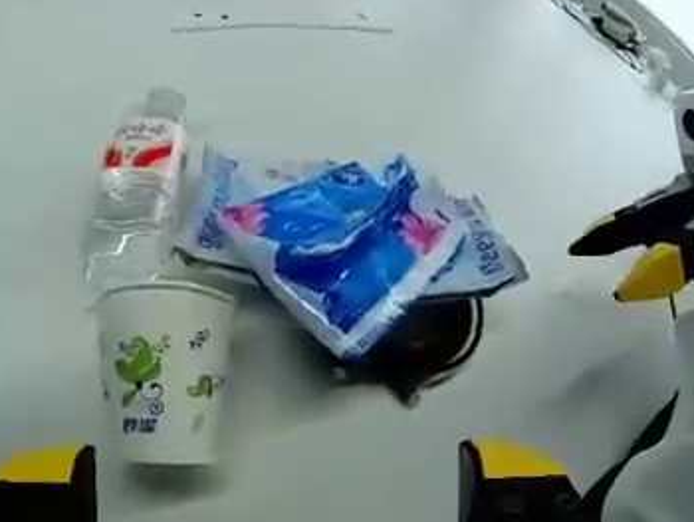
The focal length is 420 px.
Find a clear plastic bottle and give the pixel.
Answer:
(135, 189)

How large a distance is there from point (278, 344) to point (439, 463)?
12.5cm

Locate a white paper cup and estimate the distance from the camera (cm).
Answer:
(163, 378), 16.1 cm

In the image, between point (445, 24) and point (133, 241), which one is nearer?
point (133, 241)

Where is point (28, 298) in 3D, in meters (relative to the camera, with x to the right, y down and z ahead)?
(-0.196, 0.024, 0.205)

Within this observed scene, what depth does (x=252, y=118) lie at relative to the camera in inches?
13.46

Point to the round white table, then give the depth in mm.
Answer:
(286, 10), 475 mm

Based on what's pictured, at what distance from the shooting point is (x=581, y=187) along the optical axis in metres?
0.45

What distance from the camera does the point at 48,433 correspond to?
6.77 inches

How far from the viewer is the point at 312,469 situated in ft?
0.69

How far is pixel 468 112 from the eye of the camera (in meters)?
0.45

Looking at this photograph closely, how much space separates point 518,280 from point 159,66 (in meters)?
0.37

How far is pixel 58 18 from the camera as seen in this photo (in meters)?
0.36

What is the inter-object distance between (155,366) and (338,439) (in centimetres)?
11.5

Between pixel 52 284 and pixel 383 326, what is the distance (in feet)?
0.67

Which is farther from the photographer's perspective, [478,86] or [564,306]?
[478,86]

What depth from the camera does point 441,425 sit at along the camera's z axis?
0.25 metres

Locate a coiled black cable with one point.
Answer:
[425,344]

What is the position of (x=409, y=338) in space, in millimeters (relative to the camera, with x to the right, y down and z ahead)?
(40, 48, 257)

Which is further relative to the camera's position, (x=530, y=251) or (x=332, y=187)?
(x=530, y=251)

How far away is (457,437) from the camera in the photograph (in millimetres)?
247
